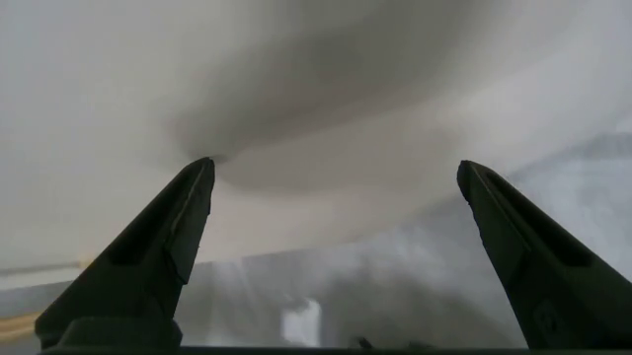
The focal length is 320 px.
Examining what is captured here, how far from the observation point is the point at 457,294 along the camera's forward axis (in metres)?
0.62

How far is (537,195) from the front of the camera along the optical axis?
22.39 inches

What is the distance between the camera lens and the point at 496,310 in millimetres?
580

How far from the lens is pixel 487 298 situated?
591mm

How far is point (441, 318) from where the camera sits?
24.44 inches

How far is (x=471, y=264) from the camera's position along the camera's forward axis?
0.61 metres
